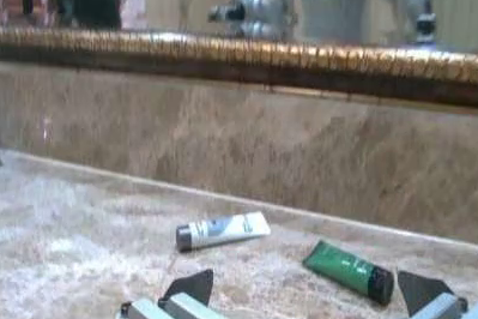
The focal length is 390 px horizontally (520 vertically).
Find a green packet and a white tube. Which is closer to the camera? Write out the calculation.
Green packet: at (348, 270), depth ~ 38.7 cm
White tube: at (221, 230), depth ~ 45.0 cm
Depths: 38.7 < 45.0
Answer: green packet
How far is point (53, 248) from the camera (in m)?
0.436
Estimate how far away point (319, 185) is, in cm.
50.8
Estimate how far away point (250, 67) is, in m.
0.522
